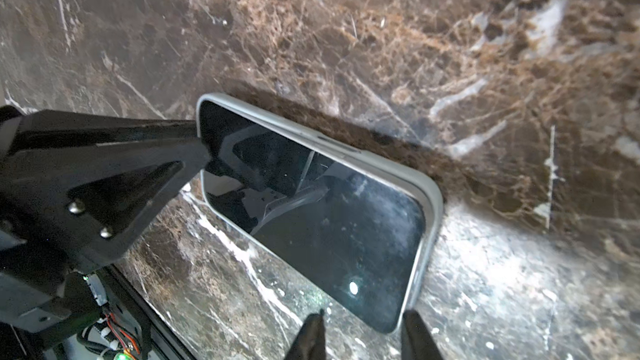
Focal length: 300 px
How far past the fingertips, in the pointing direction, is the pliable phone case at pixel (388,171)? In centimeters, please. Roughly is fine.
5 centimeters
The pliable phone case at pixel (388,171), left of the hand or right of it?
right
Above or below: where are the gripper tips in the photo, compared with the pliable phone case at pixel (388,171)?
below
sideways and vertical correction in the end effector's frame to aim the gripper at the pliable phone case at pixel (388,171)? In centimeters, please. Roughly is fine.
right: 1 centimeter and up: 3 centimeters
